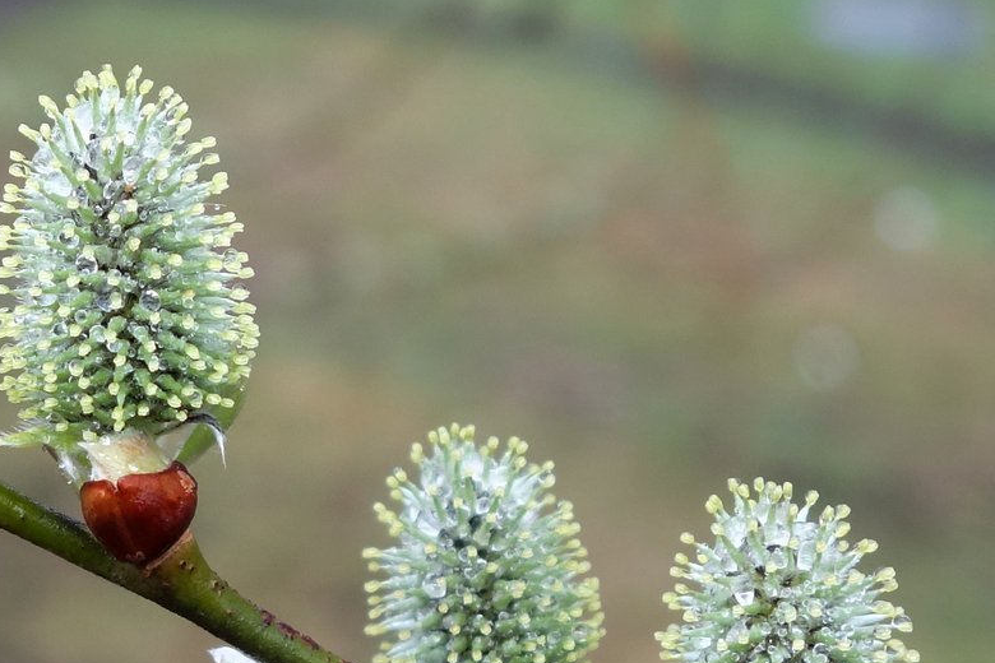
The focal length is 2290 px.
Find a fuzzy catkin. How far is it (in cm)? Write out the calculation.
Pixel: (119, 272)
Opposite edges: (107, 69), (119, 432)
Apparent span = √((119 - 107)² + (432 - 69)²) = 363 px
Actual span ≈ 2.5 cm
Distance = focal length · actual span / apparent span = 2290 · 2.5 / 363 = 15.8 cm
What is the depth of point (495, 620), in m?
0.17
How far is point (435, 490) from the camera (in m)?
0.18
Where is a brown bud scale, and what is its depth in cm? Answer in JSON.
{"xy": [140, 511], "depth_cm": 14.9}
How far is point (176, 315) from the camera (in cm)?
15.5
